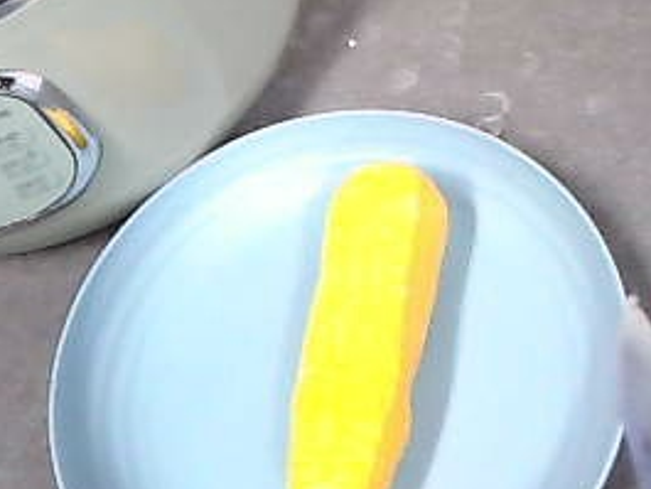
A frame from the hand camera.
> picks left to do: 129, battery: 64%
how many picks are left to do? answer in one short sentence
there are 129 picks left to do.
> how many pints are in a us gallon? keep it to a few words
eight pints
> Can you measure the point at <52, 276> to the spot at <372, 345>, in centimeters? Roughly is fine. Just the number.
16
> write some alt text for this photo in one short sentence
a long yellow piece of food rests on a round light blue plate beside a pale rounded appliance.
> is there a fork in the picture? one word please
no
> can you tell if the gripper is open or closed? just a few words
can't tell from this view
